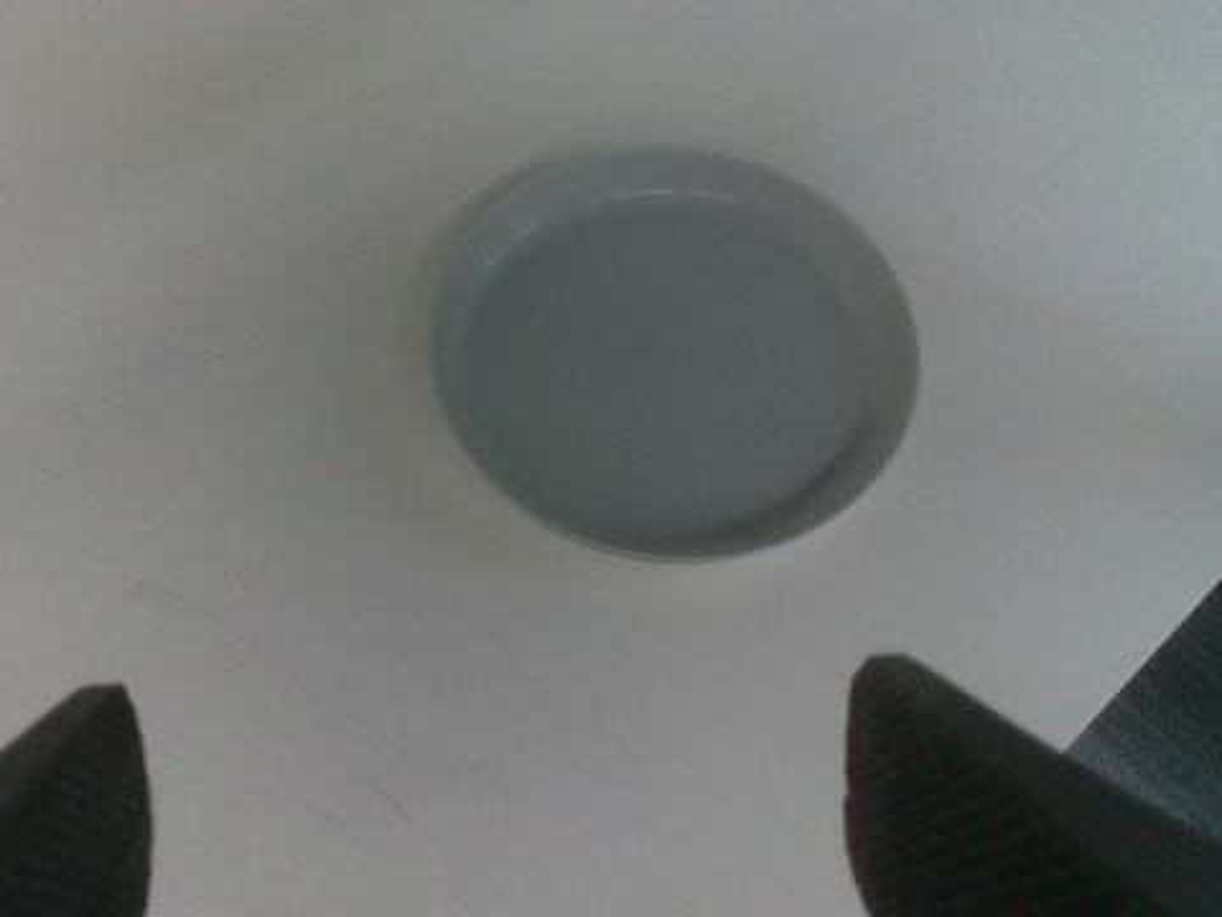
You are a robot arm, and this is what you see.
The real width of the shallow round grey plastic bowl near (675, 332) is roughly 18.0cm.
